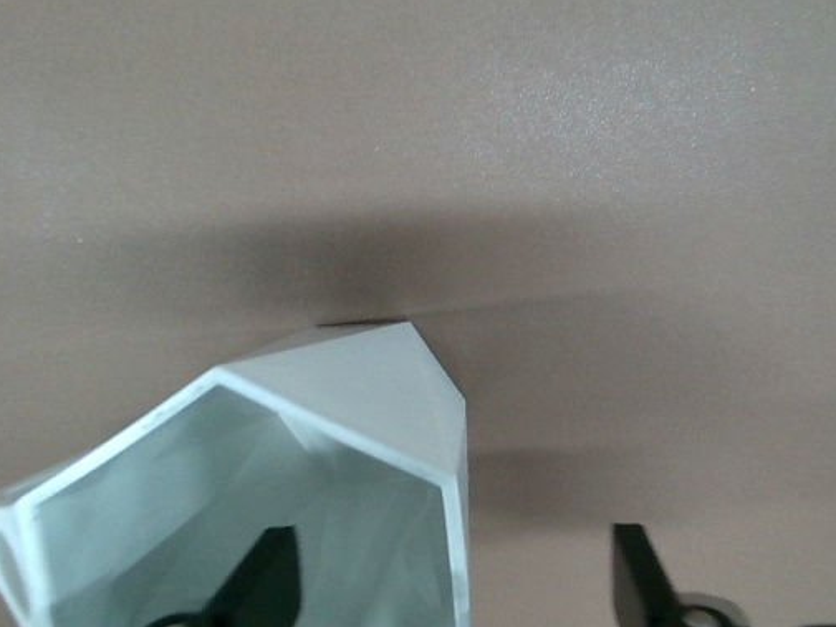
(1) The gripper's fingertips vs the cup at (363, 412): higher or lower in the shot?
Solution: lower
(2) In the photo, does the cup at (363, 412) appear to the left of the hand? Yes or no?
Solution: yes
